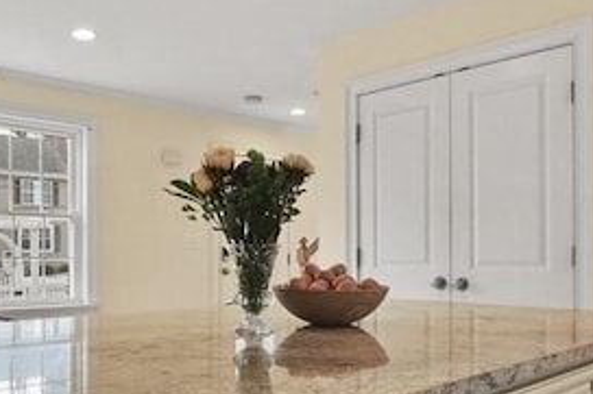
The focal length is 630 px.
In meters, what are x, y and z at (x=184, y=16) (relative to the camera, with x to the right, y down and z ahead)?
(-0.66, -1.04, 3.73)

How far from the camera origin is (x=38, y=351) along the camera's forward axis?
1.16 m

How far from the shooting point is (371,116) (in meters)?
3.94

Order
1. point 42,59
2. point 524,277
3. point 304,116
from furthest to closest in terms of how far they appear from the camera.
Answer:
point 304,116
point 42,59
point 524,277

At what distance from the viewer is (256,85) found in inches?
208

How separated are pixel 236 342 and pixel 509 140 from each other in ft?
7.87

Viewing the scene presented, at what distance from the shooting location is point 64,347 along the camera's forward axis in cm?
122

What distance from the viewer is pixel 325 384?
0.91 metres

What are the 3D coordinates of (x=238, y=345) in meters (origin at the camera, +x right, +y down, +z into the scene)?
(-0.12, 0.31, 1.28)

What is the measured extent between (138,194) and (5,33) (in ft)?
6.23

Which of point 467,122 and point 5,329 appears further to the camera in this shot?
point 467,122

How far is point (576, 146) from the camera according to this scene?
9.99 feet

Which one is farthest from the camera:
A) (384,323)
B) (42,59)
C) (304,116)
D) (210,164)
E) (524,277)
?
(304,116)

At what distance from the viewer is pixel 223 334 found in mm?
1459

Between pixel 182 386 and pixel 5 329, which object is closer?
pixel 182 386

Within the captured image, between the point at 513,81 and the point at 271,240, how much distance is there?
236 centimetres

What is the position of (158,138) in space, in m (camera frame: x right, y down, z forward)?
(-1.25, -0.51, 5.64)

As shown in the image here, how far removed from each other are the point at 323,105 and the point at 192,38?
37.4 inches

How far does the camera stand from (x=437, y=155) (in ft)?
11.8

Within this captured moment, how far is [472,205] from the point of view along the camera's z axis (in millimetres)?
3413

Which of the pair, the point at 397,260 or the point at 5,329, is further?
the point at 397,260

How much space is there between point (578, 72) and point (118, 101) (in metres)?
3.64

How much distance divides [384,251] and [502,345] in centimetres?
253
